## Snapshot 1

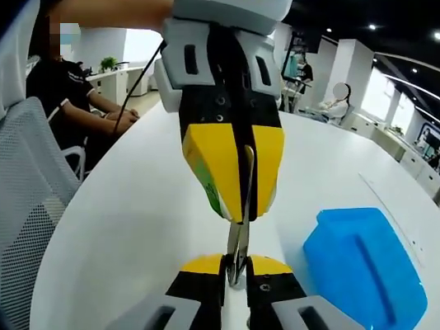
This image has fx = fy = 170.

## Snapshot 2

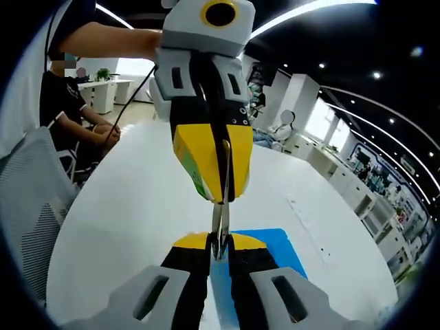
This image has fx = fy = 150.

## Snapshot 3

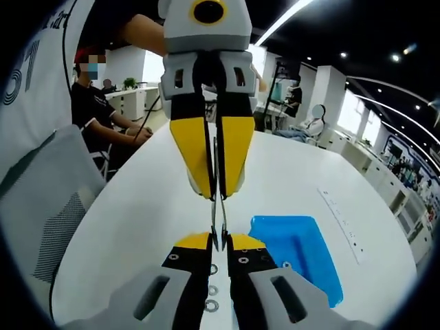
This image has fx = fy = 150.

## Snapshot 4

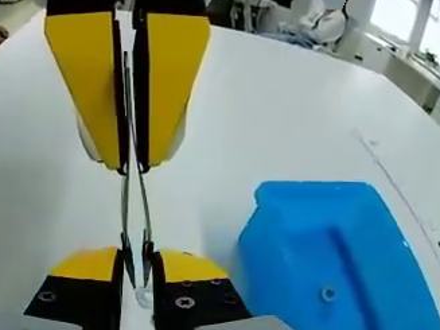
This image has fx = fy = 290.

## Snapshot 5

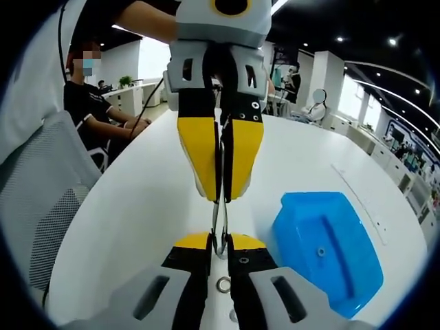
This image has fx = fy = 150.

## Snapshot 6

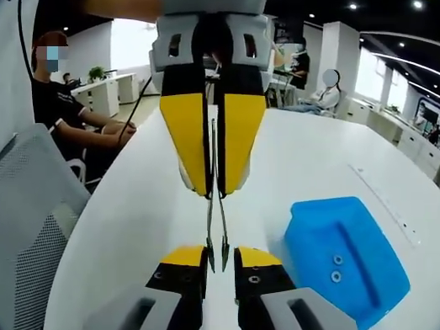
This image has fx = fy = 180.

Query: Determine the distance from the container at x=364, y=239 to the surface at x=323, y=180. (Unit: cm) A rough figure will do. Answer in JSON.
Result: {"value_cm": 17}
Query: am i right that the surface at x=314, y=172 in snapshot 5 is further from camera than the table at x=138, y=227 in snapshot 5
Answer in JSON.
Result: {"value": true}
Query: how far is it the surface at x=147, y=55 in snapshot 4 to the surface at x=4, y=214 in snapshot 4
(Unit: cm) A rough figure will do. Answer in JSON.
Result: {"value_cm": 16}
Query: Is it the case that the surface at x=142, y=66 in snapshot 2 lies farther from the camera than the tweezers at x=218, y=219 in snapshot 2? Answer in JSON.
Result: {"value": true}
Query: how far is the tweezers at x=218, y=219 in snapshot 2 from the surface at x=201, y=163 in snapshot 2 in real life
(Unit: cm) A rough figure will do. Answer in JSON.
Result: {"value_cm": 4}
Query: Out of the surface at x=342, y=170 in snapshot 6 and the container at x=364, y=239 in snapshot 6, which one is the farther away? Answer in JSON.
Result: {"value": "surface at x=342, y=170 in snapshot 6"}
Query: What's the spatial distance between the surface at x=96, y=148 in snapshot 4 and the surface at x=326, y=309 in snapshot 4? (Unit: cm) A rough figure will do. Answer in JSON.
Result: {"value_cm": 19}
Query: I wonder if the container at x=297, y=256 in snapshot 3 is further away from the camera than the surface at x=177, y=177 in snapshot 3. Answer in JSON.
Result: {"value": false}
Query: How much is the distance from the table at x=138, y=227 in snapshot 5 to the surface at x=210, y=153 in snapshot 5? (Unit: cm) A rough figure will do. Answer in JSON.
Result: {"value_cm": 15}
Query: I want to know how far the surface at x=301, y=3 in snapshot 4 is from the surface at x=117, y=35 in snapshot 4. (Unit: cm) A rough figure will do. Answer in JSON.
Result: {"value_cm": 483}
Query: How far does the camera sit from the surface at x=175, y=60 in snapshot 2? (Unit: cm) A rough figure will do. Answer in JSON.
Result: {"value_cm": 9}
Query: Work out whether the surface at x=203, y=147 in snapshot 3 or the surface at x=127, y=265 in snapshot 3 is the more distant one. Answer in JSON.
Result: {"value": "surface at x=127, y=265 in snapshot 3"}
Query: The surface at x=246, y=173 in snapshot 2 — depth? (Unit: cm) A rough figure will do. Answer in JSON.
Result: {"value_cm": 9}
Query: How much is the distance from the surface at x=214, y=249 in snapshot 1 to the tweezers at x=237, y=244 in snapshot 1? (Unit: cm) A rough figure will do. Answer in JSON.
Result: {"value_cm": 8}
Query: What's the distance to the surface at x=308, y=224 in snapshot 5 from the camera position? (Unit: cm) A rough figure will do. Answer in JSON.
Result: {"value_cm": 18}
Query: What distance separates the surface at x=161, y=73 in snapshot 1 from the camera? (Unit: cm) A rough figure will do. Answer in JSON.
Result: {"value_cm": 8}
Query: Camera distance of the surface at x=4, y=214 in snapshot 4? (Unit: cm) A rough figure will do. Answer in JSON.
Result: {"value_cm": 15}
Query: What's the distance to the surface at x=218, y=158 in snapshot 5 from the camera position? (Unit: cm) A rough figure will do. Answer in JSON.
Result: {"value_cm": 8}
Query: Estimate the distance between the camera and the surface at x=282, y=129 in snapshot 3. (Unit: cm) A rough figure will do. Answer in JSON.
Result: {"value_cm": 222}
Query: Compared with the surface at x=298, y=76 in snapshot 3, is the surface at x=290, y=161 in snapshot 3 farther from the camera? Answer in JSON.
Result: {"value": false}
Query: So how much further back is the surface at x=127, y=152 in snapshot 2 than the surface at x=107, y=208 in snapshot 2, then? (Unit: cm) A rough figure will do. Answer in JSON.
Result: {"value_cm": 16}
